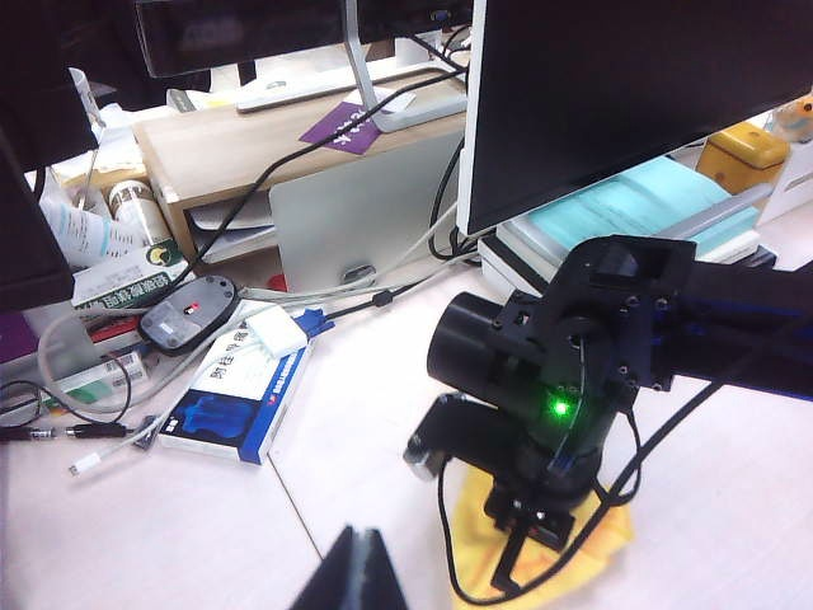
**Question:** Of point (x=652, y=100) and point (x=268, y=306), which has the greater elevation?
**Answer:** Point (x=652, y=100)

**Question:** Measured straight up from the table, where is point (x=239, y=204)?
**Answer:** Approx. 11.7 centimetres

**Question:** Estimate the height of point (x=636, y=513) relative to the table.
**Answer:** Approx. 0.0 centimetres

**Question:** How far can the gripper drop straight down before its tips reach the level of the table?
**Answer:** Approx. 37.9 centimetres

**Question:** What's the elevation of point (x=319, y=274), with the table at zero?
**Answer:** Approx. 3.4 centimetres

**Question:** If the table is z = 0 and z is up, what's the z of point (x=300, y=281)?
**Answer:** Approx. 3.5 centimetres

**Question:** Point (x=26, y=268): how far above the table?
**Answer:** Approx. 27.3 centimetres

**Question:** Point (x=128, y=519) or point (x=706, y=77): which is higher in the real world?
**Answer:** Point (x=706, y=77)

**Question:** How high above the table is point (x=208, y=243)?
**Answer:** Approx. 8.4 centimetres

